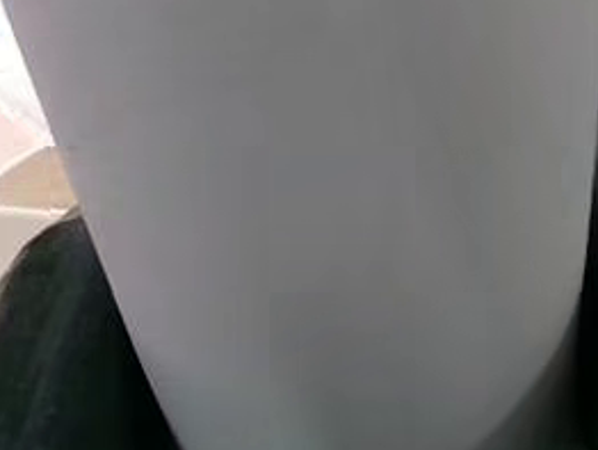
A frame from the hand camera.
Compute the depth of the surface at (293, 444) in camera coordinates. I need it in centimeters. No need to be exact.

About 6 cm from the camera.

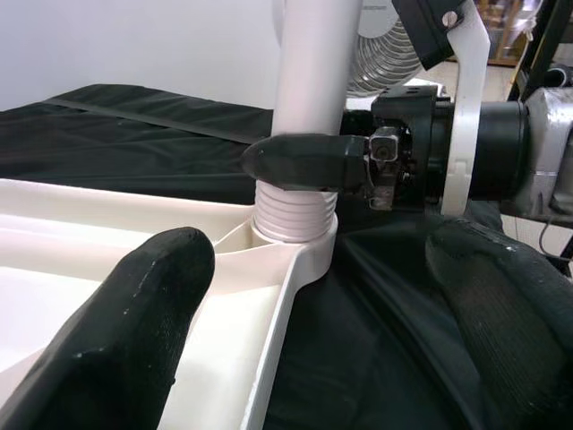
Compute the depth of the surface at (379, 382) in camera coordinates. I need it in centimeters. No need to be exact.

About 18 cm from the camera.

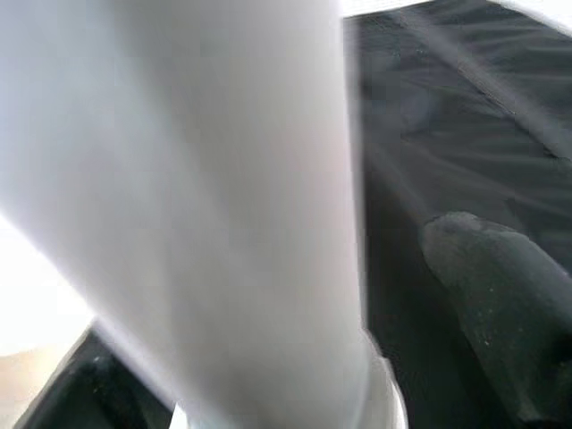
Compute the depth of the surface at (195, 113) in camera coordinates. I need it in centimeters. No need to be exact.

About 7 cm from the camera.

